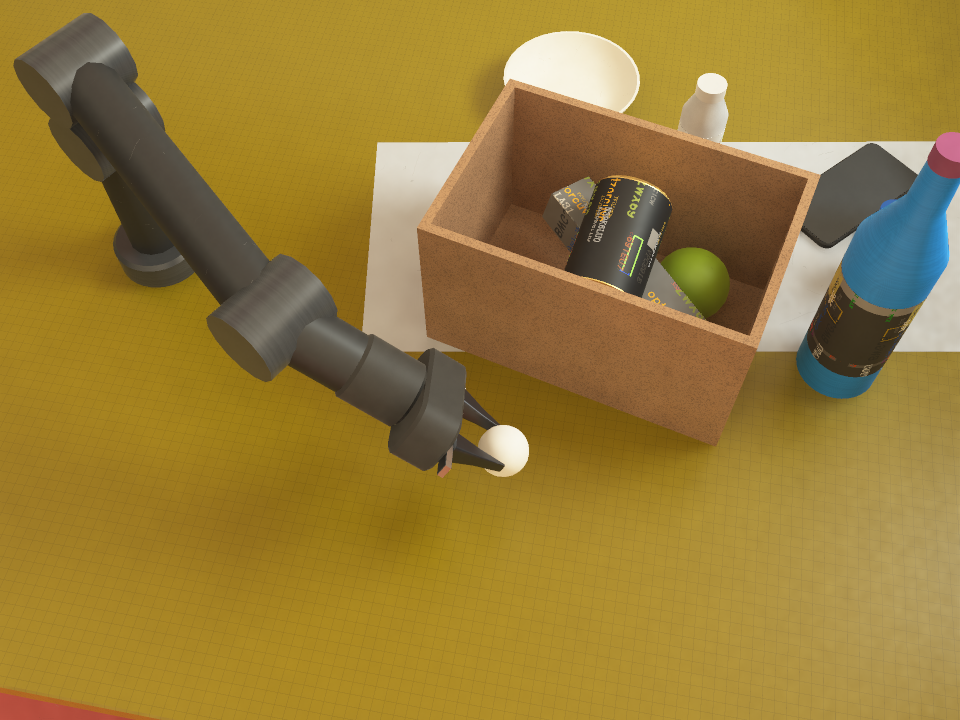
(1) Give me the depth of the phone at (854, 193). Tell me briefly.
Solution: Somewhere near 109.1 centimetres.
(2) Estimate the distance from the camera to the ball at (505, 448). Tell me briefly.
Solution: Roughly 81.2 centimetres from the viewpoint.
(3) Please report how much more distance separates the camera from the spot at pixel (817, 17) than from the can at (620, 233). Tell me briefly.
Solution: About 37.2 centimetres.
(4) Estimate depth: the bottle at (882, 281). Answer in a sentence.
Solution: The bottle at (882, 281) sits about 81.6 centimetres away.
(5) How far off is the bottle at (882, 281) from the spot at pixel (824, 207)? Tell me briefly.
Solution: About 28.7 centimetres.
(6) Range to the spot at pixel (824, 207)? Tell me briefly.
Solution: Roughly 108.1 centimetres from the viewpoint.
